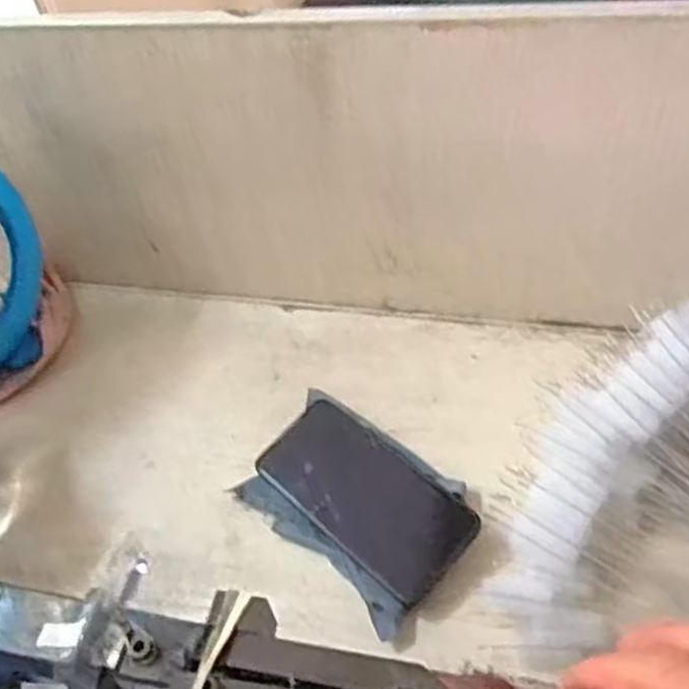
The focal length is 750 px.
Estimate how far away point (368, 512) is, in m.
0.53
